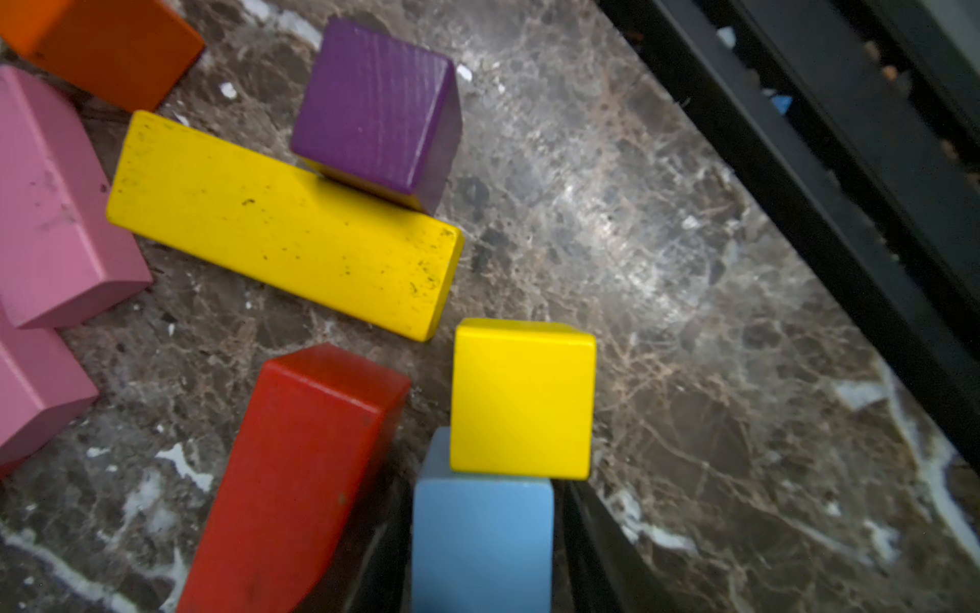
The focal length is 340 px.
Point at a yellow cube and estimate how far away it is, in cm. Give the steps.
Position in the image: (523, 398)
Opposite edges: (451, 394), (594, 403)
Size in the image = √((594 − 451)² + (403 − 394)²) = 143 px
Physical size ≈ 3.0 cm
Distance from the camera = focal length × physical size / size in the image = 340 × 3.0 / 143 = 7.1 cm
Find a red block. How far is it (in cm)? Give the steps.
Position in the image: (297, 477)
Opposite edges: (226, 468), (349, 513)
Size in the image = √((349 − 226)² + (513 − 468)²) = 131 px
Physical size ≈ 2.9 cm
Distance from the camera = focal length × physical size / size in the image = 340 × 2.9 / 131 = 7.5 cm
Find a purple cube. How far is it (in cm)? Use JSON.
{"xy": [377, 106], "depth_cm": 7.4}
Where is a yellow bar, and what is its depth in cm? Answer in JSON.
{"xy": [286, 234], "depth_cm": 8.9}
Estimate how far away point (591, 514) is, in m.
0.077
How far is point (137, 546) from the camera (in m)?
0.106
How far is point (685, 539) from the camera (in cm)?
10.3
